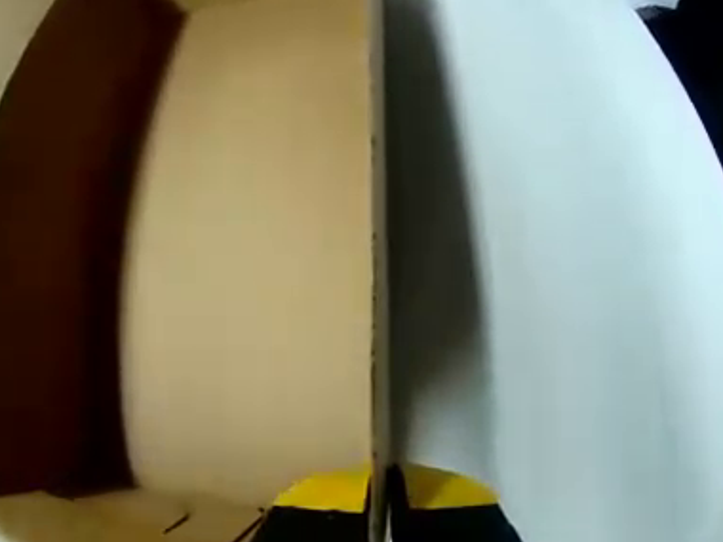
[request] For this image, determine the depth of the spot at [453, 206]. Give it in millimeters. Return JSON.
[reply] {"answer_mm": 168}
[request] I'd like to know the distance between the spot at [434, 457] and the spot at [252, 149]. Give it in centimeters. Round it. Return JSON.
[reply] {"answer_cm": 15}
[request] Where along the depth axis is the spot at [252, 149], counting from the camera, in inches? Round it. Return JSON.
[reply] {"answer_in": 7}
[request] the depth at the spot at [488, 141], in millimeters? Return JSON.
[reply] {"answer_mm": 173}
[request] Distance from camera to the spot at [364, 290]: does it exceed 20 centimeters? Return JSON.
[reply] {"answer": false}
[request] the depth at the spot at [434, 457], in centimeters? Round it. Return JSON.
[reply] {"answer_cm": 15}
